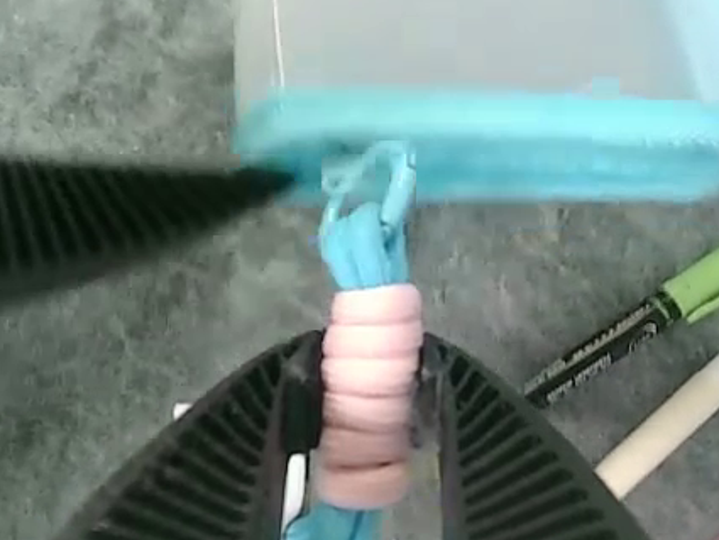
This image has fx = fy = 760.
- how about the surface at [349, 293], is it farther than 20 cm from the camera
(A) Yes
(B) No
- (B) No
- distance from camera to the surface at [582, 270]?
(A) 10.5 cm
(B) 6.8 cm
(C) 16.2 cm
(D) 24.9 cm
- (D) 24.9 cm
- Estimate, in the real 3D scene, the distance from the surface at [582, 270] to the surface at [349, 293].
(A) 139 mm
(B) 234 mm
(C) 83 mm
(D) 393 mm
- (A) 139 mm
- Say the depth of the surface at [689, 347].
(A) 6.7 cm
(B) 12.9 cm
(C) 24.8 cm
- (C) 24.8 cm
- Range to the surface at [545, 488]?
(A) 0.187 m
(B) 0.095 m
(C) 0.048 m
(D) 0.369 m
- (B) 0.095 m
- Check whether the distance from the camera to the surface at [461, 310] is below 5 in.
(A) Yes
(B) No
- (B) No
